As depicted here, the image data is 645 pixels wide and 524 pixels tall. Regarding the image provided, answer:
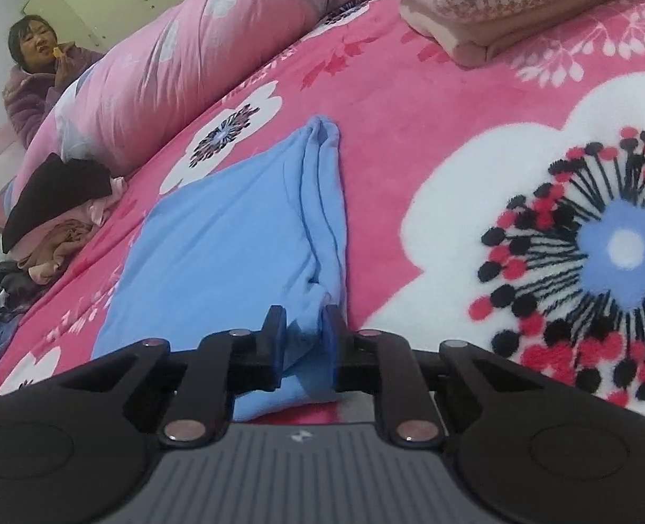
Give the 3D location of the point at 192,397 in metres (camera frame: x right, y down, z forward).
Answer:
(-0.024, 0.026, 0.068)

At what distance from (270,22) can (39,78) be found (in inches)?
36.23

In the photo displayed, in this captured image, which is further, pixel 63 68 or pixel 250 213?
pixel 63 68

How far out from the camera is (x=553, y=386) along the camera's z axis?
0.221 ft

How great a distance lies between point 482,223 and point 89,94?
865 mm

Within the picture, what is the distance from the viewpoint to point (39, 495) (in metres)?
0.037

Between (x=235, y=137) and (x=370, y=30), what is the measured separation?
261 millimetres

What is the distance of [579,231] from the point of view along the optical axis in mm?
134

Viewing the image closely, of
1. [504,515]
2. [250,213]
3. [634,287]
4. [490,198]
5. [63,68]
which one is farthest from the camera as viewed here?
[63,68]

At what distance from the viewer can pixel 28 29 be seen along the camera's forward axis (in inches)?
35.56

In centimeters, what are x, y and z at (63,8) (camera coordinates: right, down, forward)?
(-158.1, -151.8, 164.6)

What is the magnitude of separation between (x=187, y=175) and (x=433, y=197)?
439 mm

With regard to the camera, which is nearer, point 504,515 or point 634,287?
point 504,515

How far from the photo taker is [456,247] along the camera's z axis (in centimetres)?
17.3

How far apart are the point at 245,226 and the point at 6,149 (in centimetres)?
191.9

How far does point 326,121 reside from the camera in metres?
0.360

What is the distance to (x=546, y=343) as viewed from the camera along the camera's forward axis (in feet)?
0.399

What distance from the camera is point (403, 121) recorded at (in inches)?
11.34

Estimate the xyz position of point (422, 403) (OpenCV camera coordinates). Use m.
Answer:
(0.018, 0.026, 0.068)

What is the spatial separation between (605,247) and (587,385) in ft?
0.175

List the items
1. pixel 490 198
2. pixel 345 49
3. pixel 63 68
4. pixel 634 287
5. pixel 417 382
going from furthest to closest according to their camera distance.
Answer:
pixel 63 68 → pixel 345 49 → pixel 490 198 → pixel 634 287 → pixel 417 382

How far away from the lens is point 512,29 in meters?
0.250

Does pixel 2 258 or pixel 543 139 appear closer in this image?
pixel 543 139
